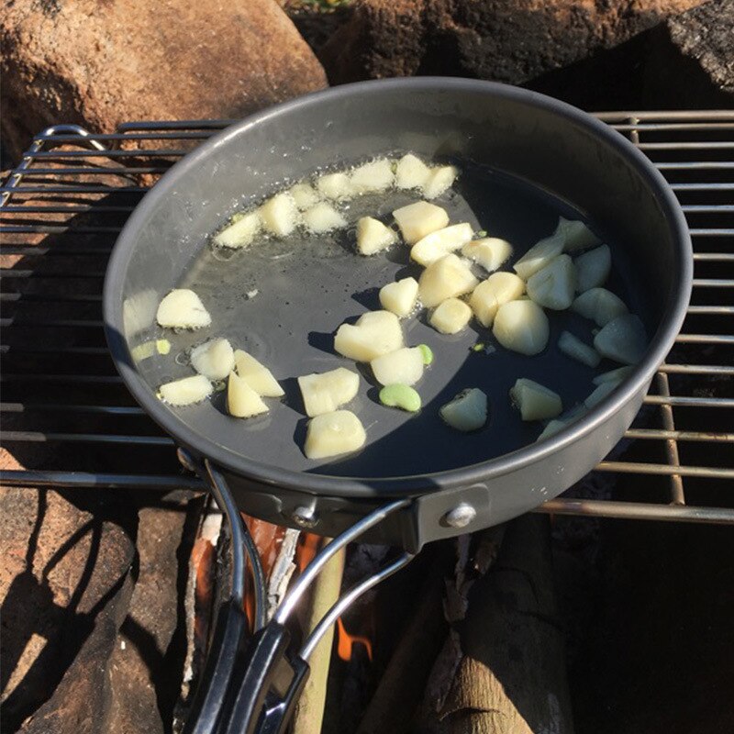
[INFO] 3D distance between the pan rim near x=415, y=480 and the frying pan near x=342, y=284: 12.0 cm
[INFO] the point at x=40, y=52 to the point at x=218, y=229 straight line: 11.5 cm
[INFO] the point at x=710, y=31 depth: 46.1 cm
